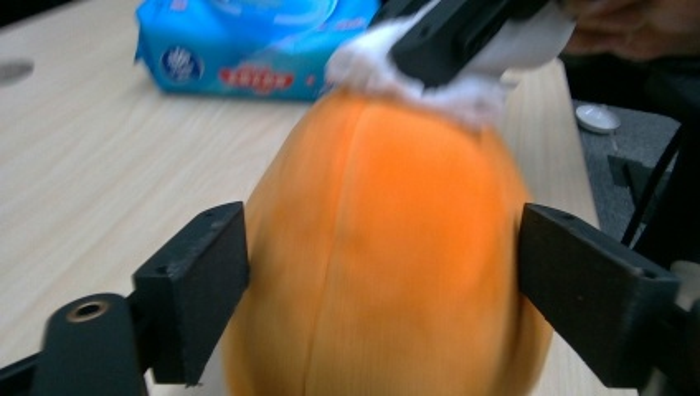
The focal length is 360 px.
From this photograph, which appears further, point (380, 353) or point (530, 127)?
point (530, 127)

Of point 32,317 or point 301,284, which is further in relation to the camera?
point 32,317

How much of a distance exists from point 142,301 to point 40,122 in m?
0.311

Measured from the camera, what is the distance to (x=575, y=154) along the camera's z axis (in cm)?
27.8

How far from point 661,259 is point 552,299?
398 millimetres

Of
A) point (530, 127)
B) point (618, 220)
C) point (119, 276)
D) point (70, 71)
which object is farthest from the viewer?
point (618, 220)

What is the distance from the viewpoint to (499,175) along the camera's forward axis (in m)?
0.100

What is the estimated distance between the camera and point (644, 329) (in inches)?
2.55

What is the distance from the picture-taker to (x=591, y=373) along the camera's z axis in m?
0.165

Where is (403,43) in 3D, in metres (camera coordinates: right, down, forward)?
(0.016, -0.046, 0.106)

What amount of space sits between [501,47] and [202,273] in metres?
0.120

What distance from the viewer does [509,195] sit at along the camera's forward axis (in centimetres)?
10.0

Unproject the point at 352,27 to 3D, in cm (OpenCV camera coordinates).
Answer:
(0.3, -13.4, 28.0)

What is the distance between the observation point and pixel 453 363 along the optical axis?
0.260 ft

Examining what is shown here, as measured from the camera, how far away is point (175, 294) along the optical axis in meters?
0.062

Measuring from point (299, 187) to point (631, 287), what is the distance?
71 mm

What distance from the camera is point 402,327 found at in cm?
7.9

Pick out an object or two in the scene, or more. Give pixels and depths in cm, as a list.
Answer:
- fruit (388,248): 8.2 cm
- wipe (463,91): 11.8 cm
